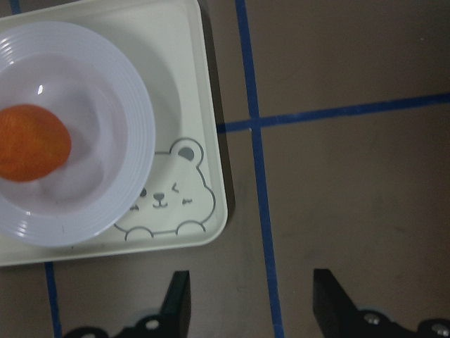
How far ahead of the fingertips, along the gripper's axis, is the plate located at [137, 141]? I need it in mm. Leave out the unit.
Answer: 186
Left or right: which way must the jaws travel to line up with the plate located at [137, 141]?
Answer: left
